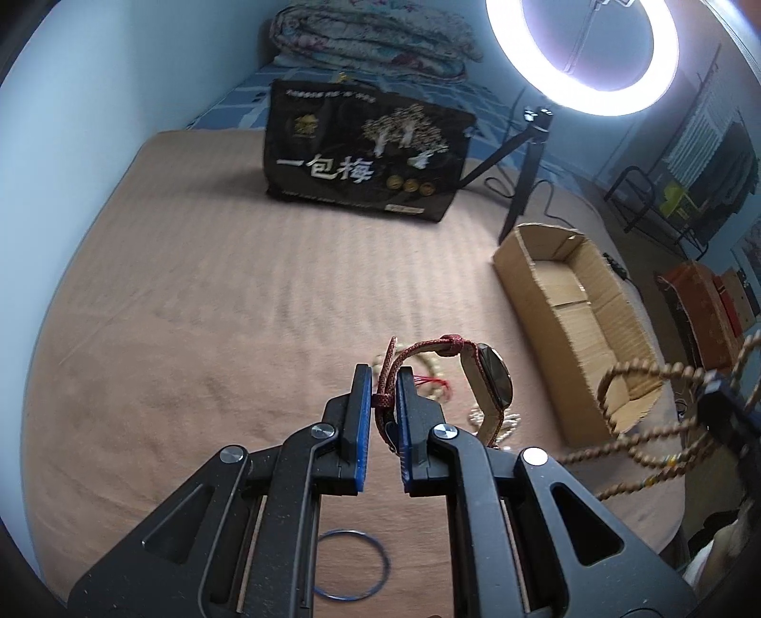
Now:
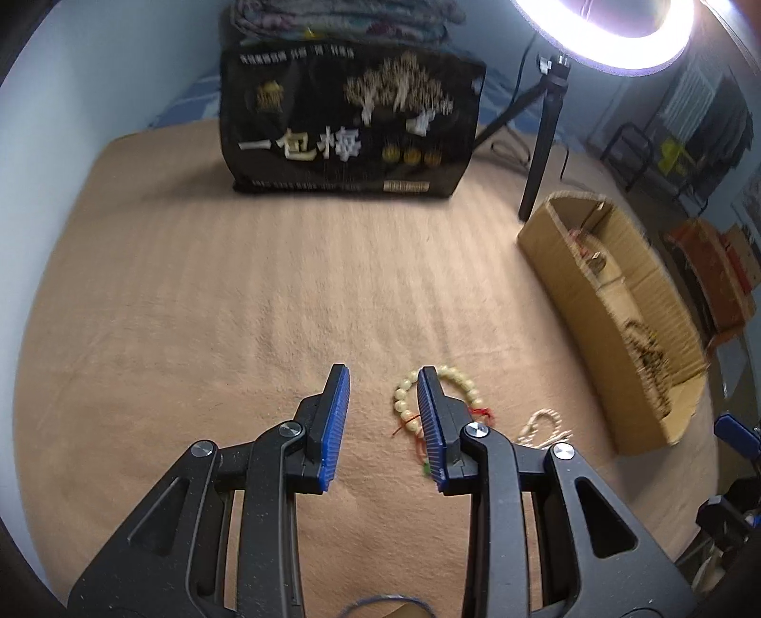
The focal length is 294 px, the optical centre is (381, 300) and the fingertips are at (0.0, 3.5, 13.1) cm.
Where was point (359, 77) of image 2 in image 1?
[376, 120]
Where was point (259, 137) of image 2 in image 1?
[294, 156]
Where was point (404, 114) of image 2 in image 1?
[408, 151]
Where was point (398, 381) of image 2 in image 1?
[379, 351]
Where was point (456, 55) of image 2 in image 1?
[455, 106]
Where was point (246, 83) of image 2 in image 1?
[288, 112]
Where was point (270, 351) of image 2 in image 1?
[285, 317]
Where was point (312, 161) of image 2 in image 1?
[332, 180]
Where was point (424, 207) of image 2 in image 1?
[417, 227]
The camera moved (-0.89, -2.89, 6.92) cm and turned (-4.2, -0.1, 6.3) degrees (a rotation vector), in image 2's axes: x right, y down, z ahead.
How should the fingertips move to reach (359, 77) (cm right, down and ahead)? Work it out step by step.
Match in image 1: (376, 120)
Lens distortion: too large to triangulate
Depth ≈ 19.5 cm
Right of the camera ≈ -1.9 cm
Down from the camera ≈ -18.8 cm
Offset = (right, down, depth) − fingertips = (-1.9, -18.8, 19.5) − (0.0, 3.5, 13.1) = (-1.9, -22.3, 6.4) cm
Between the fingers? no
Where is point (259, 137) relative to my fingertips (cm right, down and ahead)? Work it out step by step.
Match in image 1: (294, 156)
Lens distortion: too large to triangulate
Depth ≈ 21.7 cm
Right of the camera ≈ -10.9 cm
Down from the camera ≈ -14.6 cm
Offset = (right, down, depth) − fingertips = (-10.9, -14.6, 21.7) − (0.0, 3.5, 13.1) = (-10.9, -18.1, 8.6) cm
Between the fingers? no
